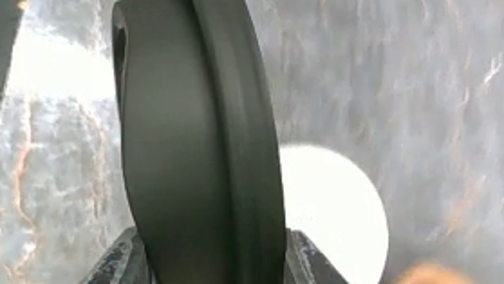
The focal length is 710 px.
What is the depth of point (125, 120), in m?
0.128
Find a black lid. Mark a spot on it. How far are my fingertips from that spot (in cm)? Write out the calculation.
Where the fingertips would meet: at (217, 247), depth ≈ 14.9 cm
Black lid: at (203, 138), depth ≈ 12.6 cm
Forward = object depth − fingertip depth = 12.6 − 14.9 = -2.3 cm
Right of the fingertips ≈ -0.2 cm
Down from the fingertips ≈ -2.2 cm
Distance = √(forward² + right² + down²) = √((-2.3)² + (-0.2)² + (-2.2)²) = 3.2 cm
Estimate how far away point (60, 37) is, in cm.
41.2
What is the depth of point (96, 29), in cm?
41.9
